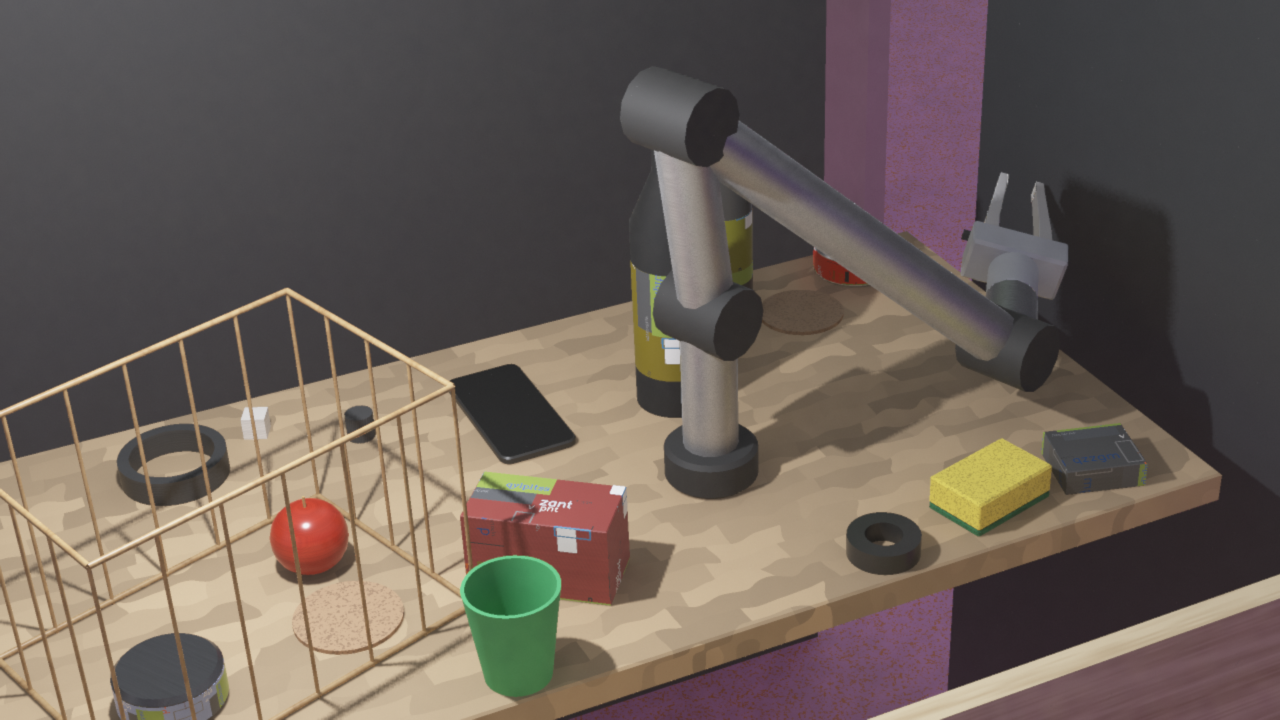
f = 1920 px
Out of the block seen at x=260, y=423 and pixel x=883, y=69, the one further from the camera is pixel x=883, y=69.
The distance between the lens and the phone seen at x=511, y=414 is 179 cm.
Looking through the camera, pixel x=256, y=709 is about 143 cm away.
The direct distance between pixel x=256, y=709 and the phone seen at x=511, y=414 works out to 45 cm.
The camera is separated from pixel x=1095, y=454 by 167 cm.
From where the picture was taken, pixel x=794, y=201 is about 155 cm away.
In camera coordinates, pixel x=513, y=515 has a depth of 154 cm.
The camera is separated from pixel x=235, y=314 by 156 cm.
